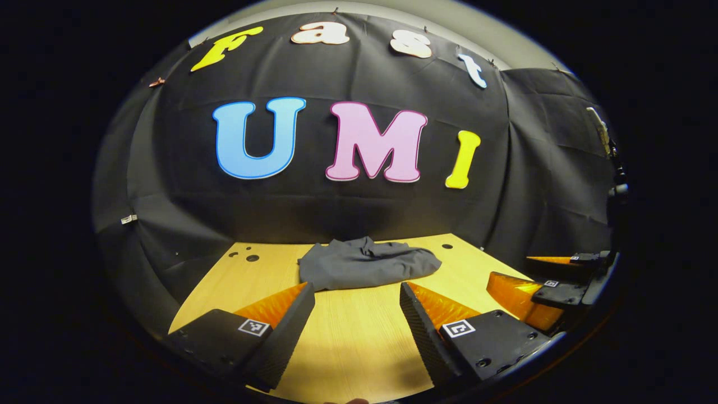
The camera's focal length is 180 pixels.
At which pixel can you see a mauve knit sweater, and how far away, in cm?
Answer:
I can't answer that: there isn't a mauve knit sweater in the photo.
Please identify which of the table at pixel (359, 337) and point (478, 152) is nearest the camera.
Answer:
The closer one is the table at pixel (359, 337).
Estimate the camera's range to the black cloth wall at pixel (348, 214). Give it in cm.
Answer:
Roughly 68.1 cm.
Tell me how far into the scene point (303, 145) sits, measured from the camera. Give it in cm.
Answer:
Its depth is about 54.4 cm.
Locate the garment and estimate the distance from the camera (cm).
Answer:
(367, 262), 57.4 cm
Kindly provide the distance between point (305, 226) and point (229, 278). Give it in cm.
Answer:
37.4 cm or so.
